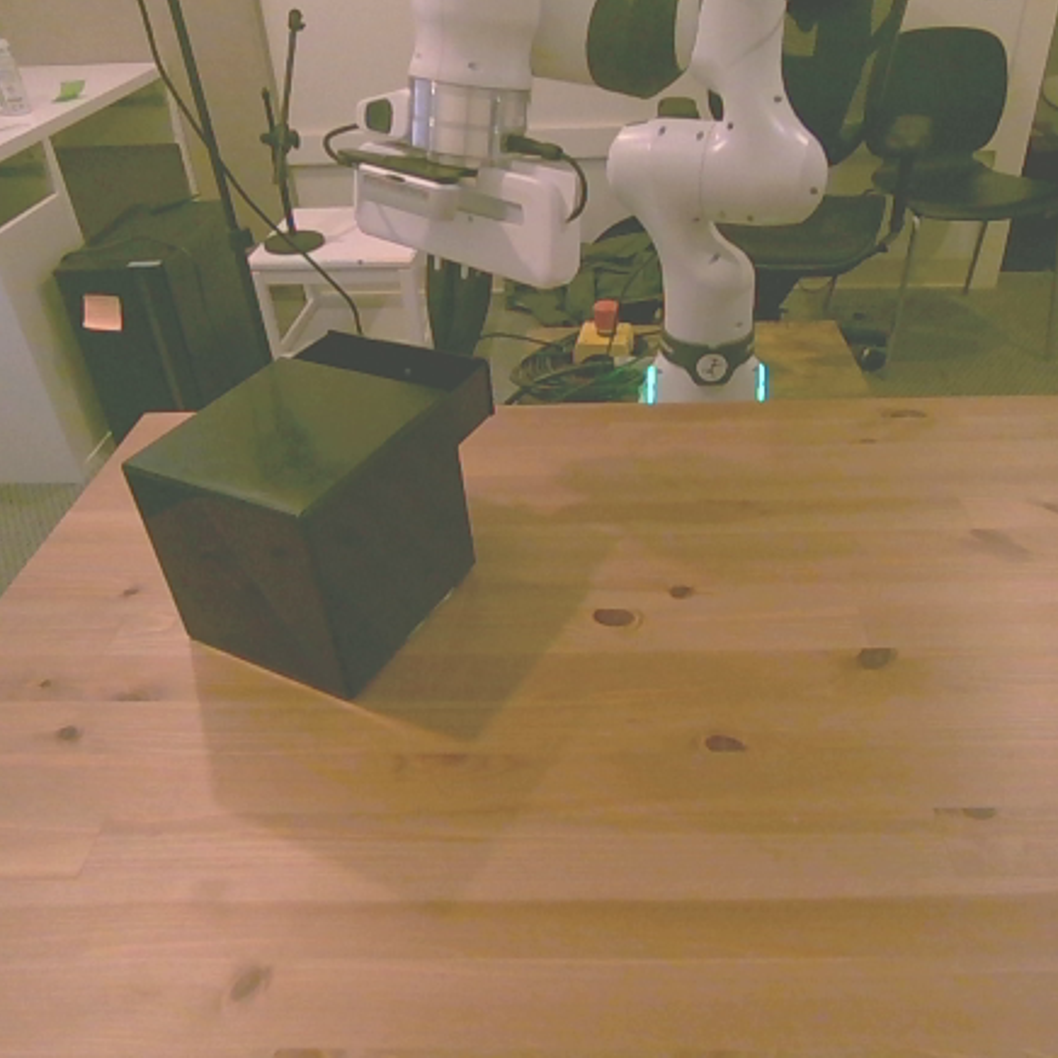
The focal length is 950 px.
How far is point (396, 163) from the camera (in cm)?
70.6
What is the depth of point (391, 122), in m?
0.68
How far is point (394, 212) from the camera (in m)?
0.73
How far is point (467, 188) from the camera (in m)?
0.68
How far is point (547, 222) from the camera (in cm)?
64.3
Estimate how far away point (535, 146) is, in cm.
64.8
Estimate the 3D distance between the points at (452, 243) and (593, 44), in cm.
17.0
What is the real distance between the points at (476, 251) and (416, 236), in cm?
6.1
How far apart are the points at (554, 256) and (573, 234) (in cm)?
2.4
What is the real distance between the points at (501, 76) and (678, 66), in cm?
13.3
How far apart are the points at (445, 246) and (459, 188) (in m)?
0.04
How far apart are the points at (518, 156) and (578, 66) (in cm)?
8.9
